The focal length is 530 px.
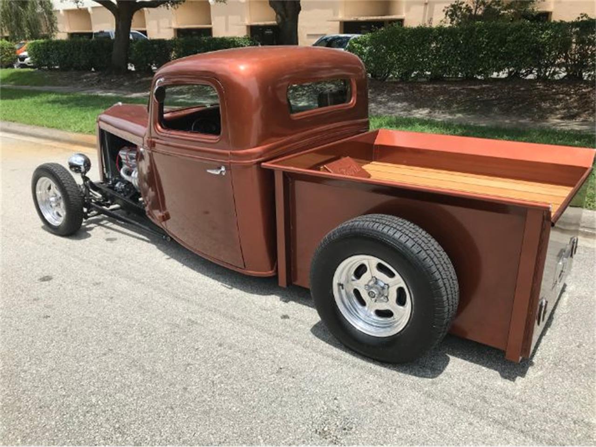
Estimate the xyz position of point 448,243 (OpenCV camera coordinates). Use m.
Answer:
(0.79, 0.11, 2.78)

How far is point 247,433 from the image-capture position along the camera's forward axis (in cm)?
254

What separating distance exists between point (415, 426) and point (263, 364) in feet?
3.09

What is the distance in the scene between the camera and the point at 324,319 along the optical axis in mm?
3152

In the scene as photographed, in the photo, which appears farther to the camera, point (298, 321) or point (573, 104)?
point (573, 104)

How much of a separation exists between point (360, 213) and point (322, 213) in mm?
277

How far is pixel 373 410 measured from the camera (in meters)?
2.67

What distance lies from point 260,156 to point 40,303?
199 centimetres

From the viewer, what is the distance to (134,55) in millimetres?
20016

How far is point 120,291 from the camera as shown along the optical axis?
405 cm

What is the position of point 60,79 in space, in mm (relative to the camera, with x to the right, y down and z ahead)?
(-9045, -5466, 20078)

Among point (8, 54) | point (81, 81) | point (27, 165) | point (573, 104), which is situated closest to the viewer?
point (27, 165)

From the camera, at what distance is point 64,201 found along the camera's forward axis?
197 inches

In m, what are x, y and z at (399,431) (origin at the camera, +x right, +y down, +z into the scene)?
(0.48, 1.00, 2.52)

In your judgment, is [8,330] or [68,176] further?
[68,176]

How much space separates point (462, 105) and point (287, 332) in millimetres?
9050

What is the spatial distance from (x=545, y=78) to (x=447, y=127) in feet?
14.9

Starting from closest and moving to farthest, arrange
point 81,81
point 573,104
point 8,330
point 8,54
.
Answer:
point 8,330
point 573,104
point 81,81
point 8,54

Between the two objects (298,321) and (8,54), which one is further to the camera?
(8,54)

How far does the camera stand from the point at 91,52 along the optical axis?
829 inches

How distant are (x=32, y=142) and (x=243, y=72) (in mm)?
8435

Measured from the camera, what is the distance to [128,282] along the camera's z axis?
4207 millimetres

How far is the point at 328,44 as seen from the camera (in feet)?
64.3
